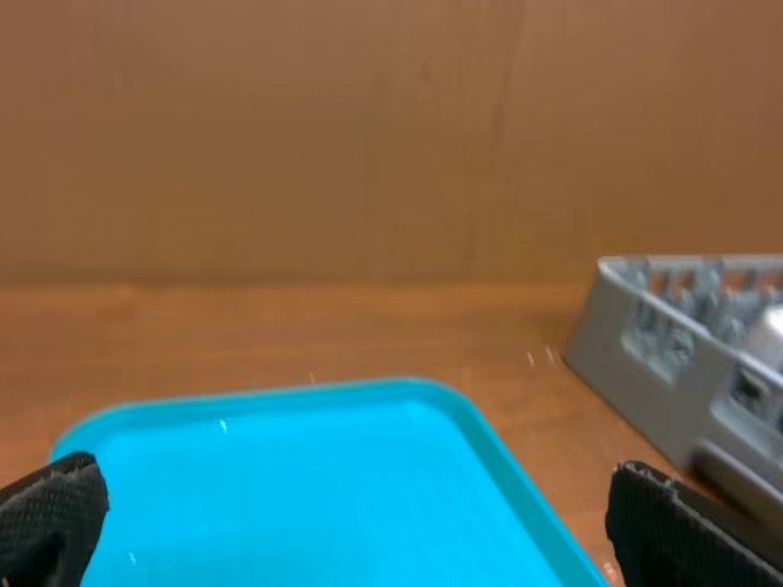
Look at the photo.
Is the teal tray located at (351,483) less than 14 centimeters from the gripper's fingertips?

no

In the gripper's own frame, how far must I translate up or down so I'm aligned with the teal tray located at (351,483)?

19.9 centimeters down

